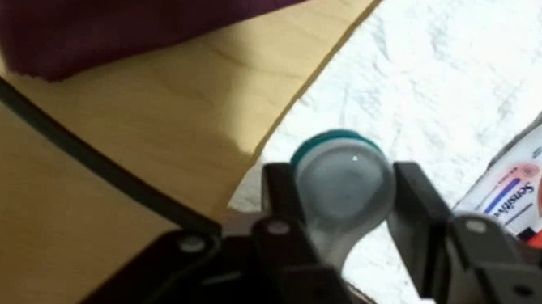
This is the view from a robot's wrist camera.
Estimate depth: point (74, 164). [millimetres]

Point (74, 164) sits about 253mm away.

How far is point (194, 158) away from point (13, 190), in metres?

About 0.081m apart.

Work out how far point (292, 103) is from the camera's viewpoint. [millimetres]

Looks like 251mm.

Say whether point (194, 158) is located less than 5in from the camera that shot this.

No

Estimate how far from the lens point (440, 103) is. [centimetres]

The depth is 25.5cm.

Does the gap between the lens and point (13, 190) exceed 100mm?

Yes

